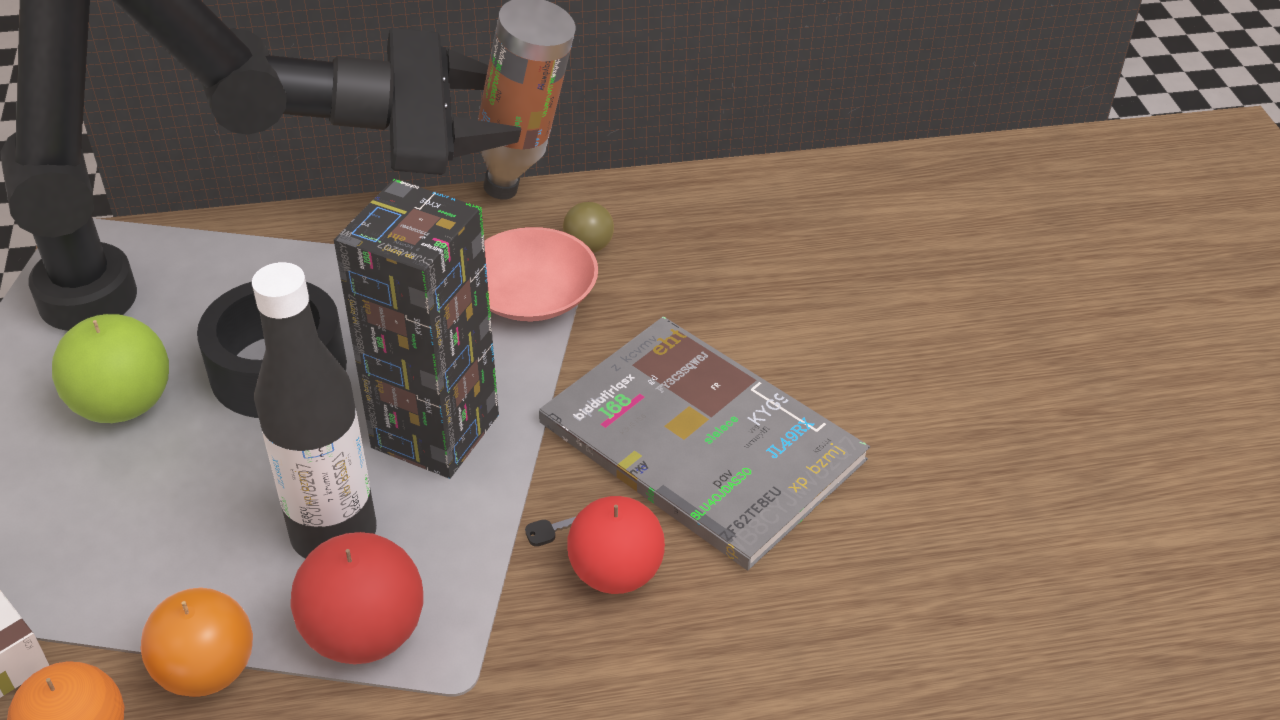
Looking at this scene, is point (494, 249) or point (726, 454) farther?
point (494, 249)

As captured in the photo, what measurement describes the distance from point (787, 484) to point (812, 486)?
1.8 cm

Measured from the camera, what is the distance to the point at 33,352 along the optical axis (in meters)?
1.129

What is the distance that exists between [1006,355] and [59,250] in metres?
0.732

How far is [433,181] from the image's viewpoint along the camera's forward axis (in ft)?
5.316

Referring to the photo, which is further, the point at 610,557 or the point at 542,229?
the point at 542,229

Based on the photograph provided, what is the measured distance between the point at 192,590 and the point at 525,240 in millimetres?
425

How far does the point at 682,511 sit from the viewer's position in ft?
3.304

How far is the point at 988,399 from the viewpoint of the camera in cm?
110.8

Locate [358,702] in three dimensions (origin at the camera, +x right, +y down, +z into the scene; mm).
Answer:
(-177, 215, 916)

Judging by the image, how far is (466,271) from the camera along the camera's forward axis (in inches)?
37.68

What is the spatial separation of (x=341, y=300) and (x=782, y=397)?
366 millimetres

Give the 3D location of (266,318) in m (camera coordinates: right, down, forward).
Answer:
(-0.218, -0.024, 0.852)

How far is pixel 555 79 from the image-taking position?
116.2 centimetres

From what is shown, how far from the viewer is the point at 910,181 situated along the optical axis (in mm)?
1298

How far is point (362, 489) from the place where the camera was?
96.5 centimetres

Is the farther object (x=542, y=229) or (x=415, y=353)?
(x=542, y=229)
